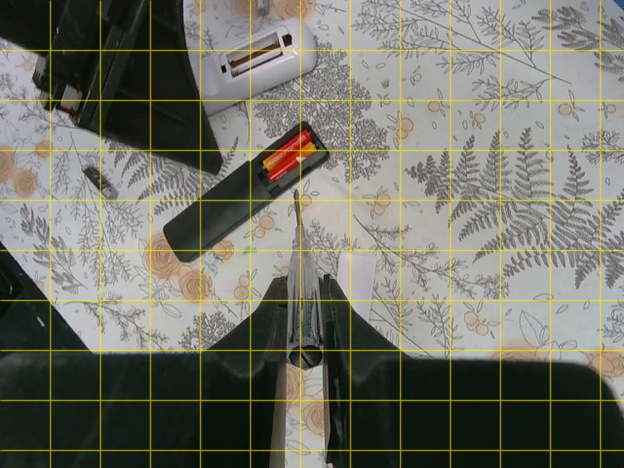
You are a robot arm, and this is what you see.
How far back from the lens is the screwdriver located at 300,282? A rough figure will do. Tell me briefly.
Somewhere near 14 centimetres.
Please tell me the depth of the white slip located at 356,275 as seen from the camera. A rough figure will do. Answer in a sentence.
That's 29 centimetres.
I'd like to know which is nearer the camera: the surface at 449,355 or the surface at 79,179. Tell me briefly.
The surface at 449,355.
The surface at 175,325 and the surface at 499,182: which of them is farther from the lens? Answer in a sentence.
The surface at 175,325 sits farther back.
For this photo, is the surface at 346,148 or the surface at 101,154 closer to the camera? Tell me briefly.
Closer: the surface at 346,148
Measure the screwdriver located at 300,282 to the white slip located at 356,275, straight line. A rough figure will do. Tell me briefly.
Estimated: 16 centimetres.
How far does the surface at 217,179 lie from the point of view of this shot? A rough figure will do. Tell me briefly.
32 centimetres.
